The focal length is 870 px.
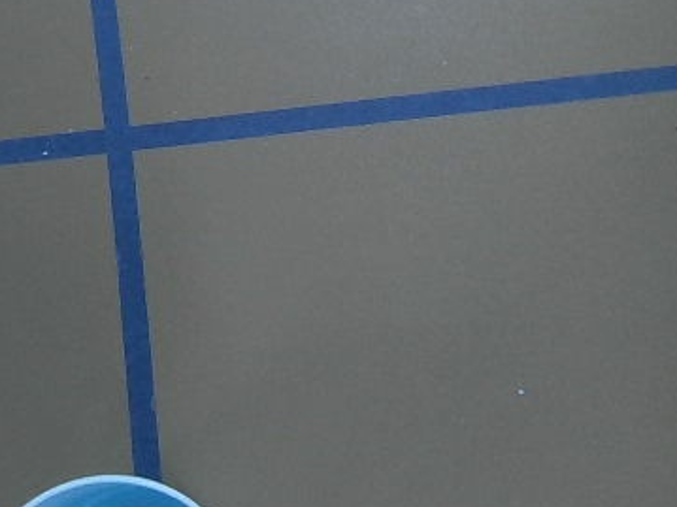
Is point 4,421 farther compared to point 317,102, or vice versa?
point 317,102

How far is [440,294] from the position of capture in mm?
335

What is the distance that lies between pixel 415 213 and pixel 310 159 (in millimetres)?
46

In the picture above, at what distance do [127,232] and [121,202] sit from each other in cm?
1.2

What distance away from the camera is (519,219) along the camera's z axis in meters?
0.343

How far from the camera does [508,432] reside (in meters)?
0.330

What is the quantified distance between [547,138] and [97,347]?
0.191m

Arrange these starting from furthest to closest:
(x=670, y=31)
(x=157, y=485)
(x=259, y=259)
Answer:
(x=670, y=31), (x=259, y=259), (x=157, y=485)

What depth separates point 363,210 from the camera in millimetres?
338

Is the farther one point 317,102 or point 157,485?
point 317,102

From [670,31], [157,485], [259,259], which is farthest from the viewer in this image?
[670,31]

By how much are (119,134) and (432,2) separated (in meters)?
0.135

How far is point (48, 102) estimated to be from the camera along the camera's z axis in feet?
1.088

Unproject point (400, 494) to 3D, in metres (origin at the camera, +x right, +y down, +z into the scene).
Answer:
(0.022, 0.088, 0.322)

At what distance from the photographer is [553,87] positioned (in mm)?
353

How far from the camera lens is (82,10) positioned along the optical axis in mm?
339

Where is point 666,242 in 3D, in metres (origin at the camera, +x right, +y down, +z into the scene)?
(0.124, -0.004, 0.348)

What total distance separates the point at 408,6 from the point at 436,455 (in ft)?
0.574

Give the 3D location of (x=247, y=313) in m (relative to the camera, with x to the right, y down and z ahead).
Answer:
(-0.034, 0.023, 0.327)

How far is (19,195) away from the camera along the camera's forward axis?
1.066 ft

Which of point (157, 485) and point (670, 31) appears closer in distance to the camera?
point (157, 485)

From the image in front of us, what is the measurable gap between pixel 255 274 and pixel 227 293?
13mm

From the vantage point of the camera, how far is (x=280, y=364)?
325 mm
